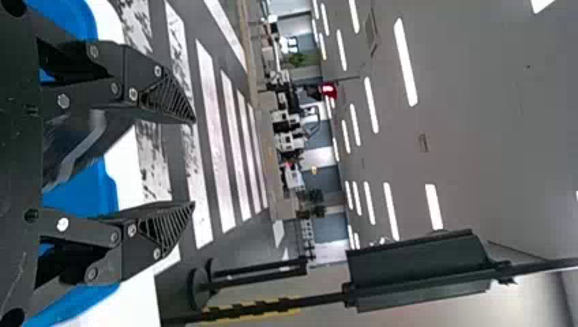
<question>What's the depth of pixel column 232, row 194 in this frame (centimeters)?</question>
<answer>Maybe 382.4 centimeters.</answer>
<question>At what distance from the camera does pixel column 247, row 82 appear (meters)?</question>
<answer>It's about 6.577 meters away.</answer>
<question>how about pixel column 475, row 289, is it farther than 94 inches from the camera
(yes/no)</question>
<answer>no</answer>
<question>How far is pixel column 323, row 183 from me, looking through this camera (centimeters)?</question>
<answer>Maybe 1181.9 centimeters.</answer>
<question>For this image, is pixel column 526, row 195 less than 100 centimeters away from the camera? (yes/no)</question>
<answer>no</answer>
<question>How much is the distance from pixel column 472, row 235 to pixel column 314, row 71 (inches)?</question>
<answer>Around 412.2 inches, point to point.</answer>
